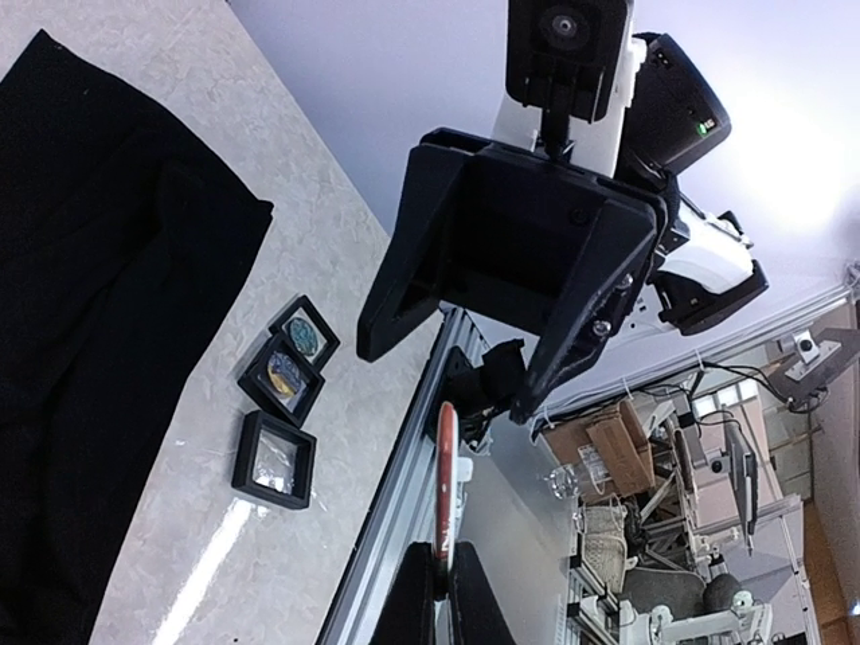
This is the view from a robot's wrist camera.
Operator: 40 cm forward along the gripper axis — would that still leave it short of the cloth seen at column 132, row 234?
Options: Yes | No
Robot: No
Operator: Is the cloth seen at column 132, row 234 on the gripper's right or left side?
Options: left | right
Robot: left
